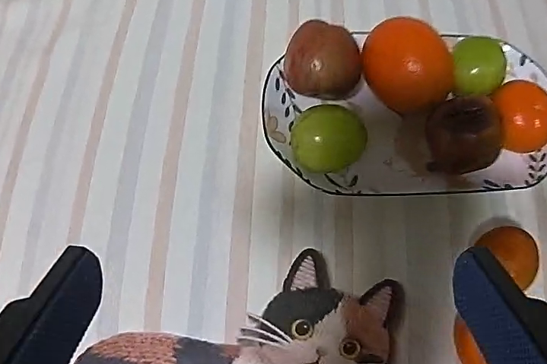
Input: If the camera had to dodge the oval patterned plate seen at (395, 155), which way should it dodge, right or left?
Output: left
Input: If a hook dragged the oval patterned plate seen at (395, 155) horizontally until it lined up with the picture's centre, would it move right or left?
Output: left
